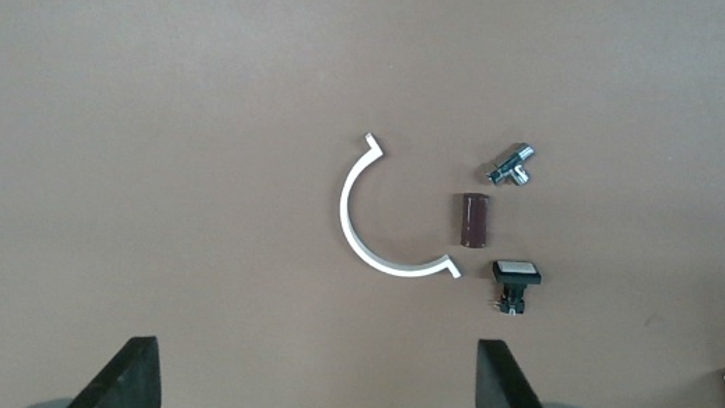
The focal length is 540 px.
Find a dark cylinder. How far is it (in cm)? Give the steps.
Pixel: (475, 203)
Endpoints: (473, 247), (475, 193)
Apparent size = sqrt((475 - 473)^2 + (247 - 193)^2) = 54 px
Real size ≈ 6.3 cm
Distance = focal length * real size / apparent size = 540 * 6.3 / 54 = 63.0 cm
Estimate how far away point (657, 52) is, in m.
0.613
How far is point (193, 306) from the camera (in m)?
0.682
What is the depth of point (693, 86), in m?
0.615
